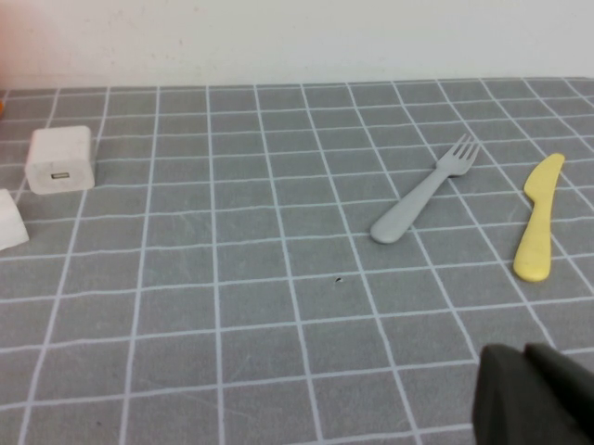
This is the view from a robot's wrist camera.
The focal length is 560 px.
Which of these is closer to the viewer: the spot at (76, 219) or the spot at (71, 82)?
Answer: spot at (76, 219)
Which is nearer to the camera, would you say: the spot at (453, 187) or the spot at (567, 29)?
Answer: spot at (453, 187)
What depth does the camera see the spot at (34, 119) at, in inches? Digits only.
Answer: 21.6
Please tell me the depth of the spot at (134, 366) as seen from the camera. In inches, please. Digits only.
Answer: 12.7
At what distance from the camera does the spot at (537, 156) appear, in inches? Digits only.
Answer: 21.3
